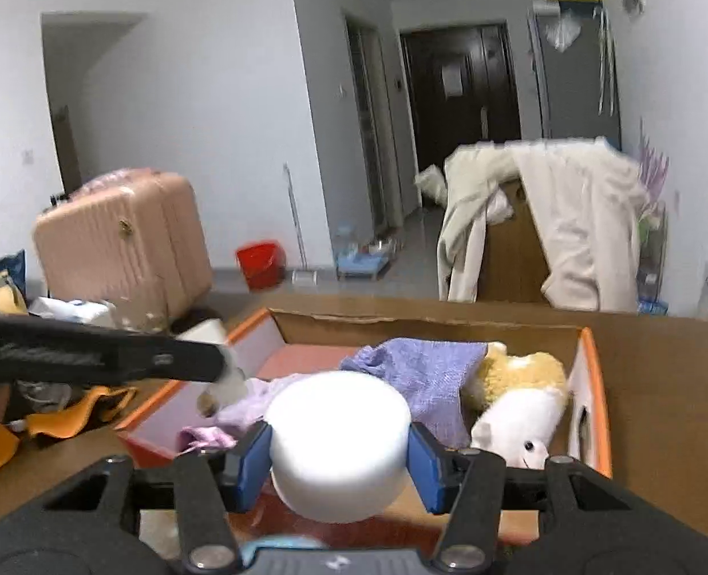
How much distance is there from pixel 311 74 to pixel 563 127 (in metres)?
1.70

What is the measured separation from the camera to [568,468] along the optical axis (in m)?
0.08

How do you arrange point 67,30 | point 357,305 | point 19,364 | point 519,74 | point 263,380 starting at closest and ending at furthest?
point 19,364 < point 263,380 < point 357,305 < point 67,30 < point 519,74

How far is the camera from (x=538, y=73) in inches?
93.67

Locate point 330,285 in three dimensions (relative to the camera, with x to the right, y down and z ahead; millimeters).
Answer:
(-159, -12, 2898)

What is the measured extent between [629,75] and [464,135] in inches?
101.19

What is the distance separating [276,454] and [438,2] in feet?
16.22

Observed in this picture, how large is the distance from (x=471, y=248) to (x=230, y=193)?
8.050 feet

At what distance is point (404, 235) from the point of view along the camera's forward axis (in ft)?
12.95

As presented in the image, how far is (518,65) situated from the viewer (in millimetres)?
3788

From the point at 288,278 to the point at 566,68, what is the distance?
2474 millimetres

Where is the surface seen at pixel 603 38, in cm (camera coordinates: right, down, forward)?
(161.0, -166.8, 206.2)

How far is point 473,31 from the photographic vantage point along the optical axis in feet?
12.59

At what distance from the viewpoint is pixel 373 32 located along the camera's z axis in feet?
11.85

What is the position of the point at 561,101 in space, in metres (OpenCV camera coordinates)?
(1.364, -1.263, 2.394)

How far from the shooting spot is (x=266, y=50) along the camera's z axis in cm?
254.6

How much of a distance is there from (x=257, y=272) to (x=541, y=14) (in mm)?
2672

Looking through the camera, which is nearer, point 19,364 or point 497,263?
point 19,364

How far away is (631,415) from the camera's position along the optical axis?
0.31 metres

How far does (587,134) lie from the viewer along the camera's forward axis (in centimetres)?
240.6

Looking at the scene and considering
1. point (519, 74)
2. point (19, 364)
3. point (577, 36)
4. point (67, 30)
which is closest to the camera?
point (19, 364)

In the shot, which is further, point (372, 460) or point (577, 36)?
point (577, 36)

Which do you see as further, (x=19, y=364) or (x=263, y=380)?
(x=263, y=380)
